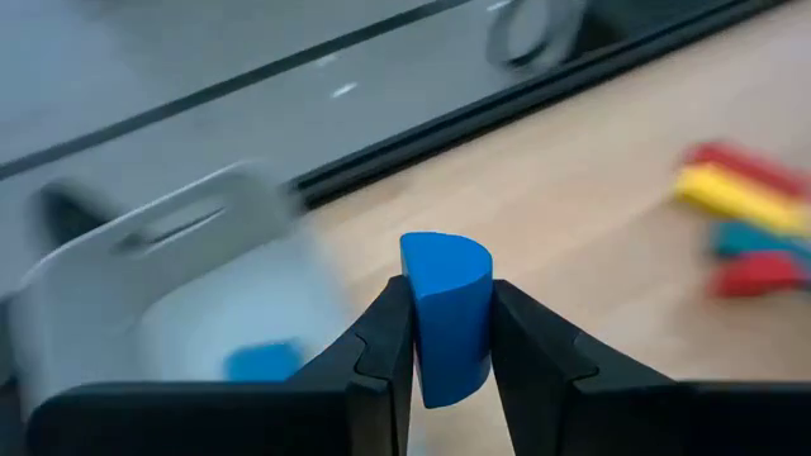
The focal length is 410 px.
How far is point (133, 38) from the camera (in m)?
1.68
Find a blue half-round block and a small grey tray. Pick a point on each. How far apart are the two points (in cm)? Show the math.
Blue half-round block: pixel (446, 310), depth ≈ 9.1 cm
Small grey tray: pixel (141, 298), depth ≈ 26.7 cm
Difference in the image plane ≈ 18.6 cm
Depth difference = 26.7 − 9.1 = 17.6 cm
Distance = √(difference in the image plane² + depth difference²) = √(18.6² + 17.6²) = 25.6 cm
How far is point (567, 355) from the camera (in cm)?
6.5
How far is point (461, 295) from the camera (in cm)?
9.0
